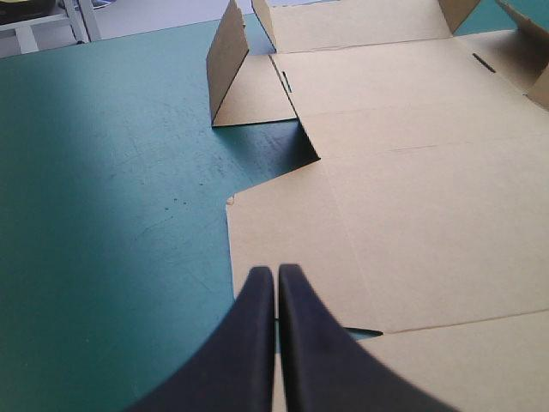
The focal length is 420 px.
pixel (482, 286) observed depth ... 0.32 metres.
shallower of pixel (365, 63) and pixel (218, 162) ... Pixel (218, 162).
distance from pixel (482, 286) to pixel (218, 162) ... 0.26 metres.
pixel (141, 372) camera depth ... 0.27 metres.
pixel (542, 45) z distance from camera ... 0.63 metres.
